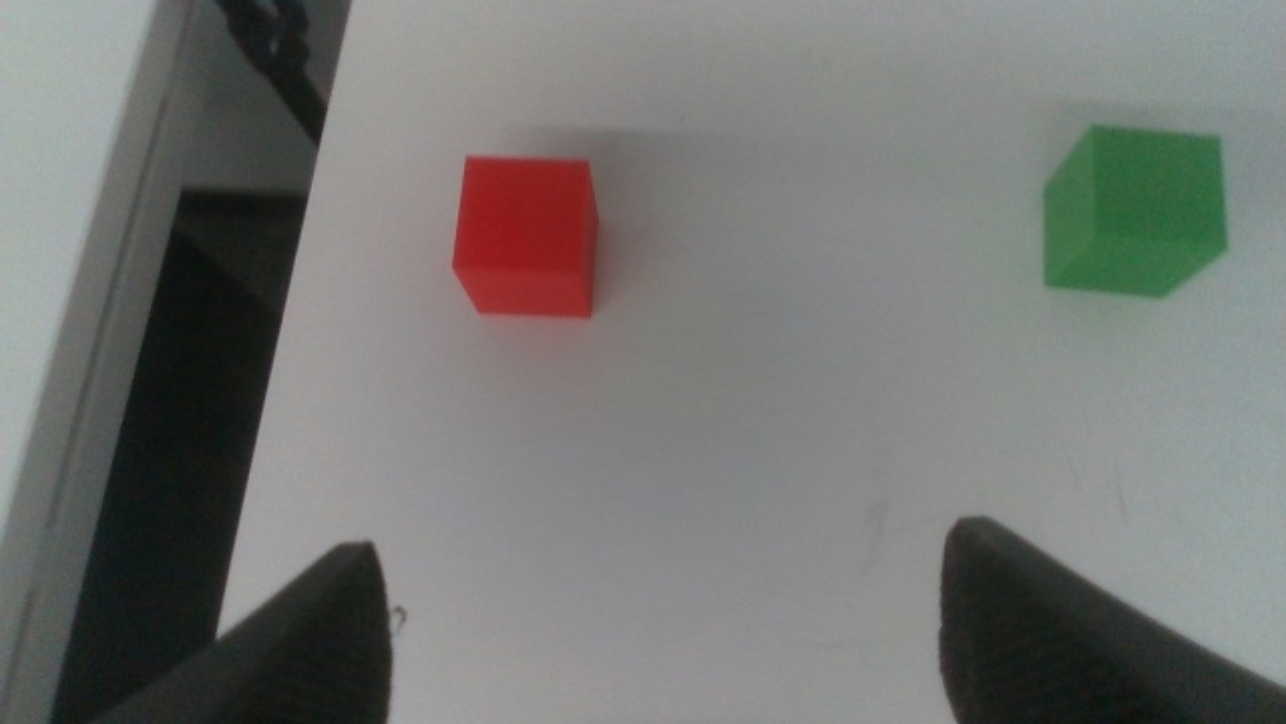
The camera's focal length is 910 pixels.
Query: Would you say the green cube at [1136, 208] is wider than 20 cm? (yes/no)
Result: No
